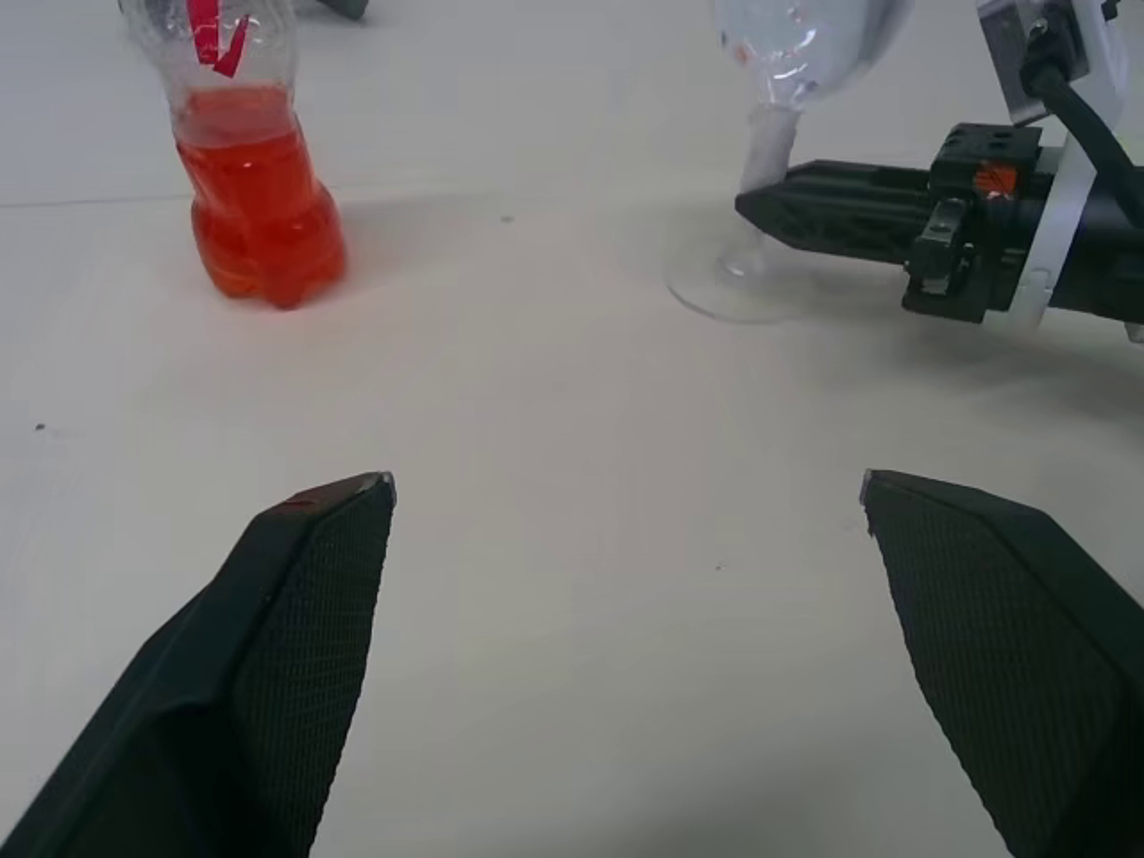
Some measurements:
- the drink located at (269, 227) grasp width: 48 mm.
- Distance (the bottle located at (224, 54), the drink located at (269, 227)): 62 mm.
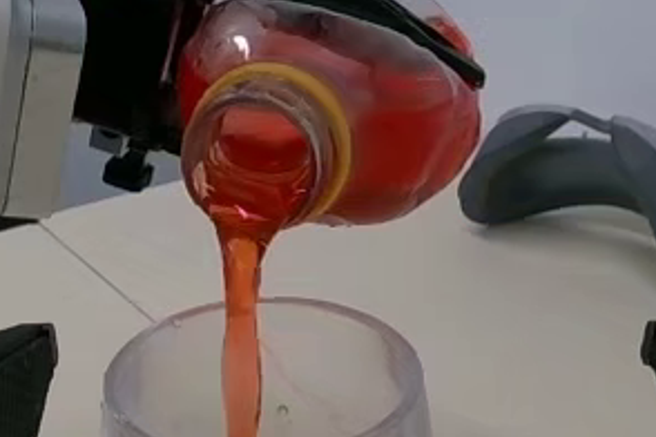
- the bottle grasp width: 47 mm.
